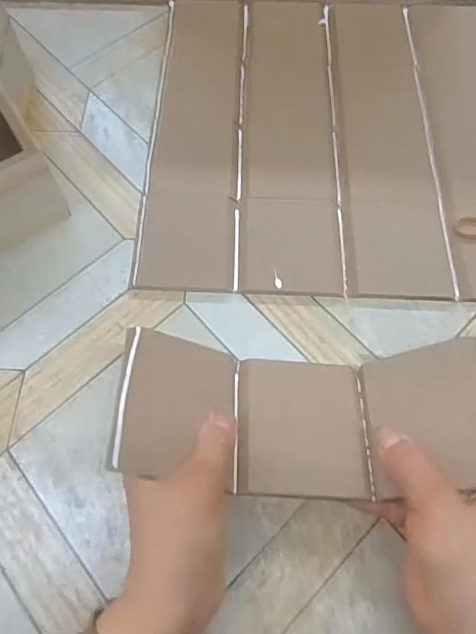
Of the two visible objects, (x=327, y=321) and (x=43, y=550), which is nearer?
(x=43, y=550)

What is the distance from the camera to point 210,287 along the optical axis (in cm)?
41.4

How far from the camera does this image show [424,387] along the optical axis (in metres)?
0.348

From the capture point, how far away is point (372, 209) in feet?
1.431

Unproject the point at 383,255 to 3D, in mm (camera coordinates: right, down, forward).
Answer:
(119, -52, 424)

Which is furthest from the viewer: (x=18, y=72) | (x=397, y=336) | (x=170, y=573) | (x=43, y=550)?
(x=18, y=72)

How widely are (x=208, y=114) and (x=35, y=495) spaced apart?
0.343 meters

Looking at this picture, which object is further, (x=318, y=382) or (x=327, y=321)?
(x=327, y=321)

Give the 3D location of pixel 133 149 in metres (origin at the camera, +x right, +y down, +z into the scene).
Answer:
(-0.097, -0.157, 0.459)

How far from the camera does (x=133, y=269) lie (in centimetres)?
42.0

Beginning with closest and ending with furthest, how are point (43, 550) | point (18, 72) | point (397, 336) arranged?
point (43, 550), point (397, 336), point (18, 72)

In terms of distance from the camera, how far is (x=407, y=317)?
0.410 m

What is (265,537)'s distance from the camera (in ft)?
1.177

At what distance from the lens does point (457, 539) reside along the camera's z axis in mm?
289

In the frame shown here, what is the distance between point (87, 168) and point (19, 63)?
126 mm

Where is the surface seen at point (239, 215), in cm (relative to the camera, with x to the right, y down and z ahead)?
(0.1, -8.9, 43.8)

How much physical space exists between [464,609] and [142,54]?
51.7 cm

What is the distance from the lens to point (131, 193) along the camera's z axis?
0.443 metres

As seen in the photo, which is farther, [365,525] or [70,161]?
[70,161]

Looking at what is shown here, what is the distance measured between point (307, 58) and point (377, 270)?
0.800 feet

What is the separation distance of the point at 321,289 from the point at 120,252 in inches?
6.59

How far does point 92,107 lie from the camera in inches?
18.89

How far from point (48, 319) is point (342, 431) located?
9.15 inches
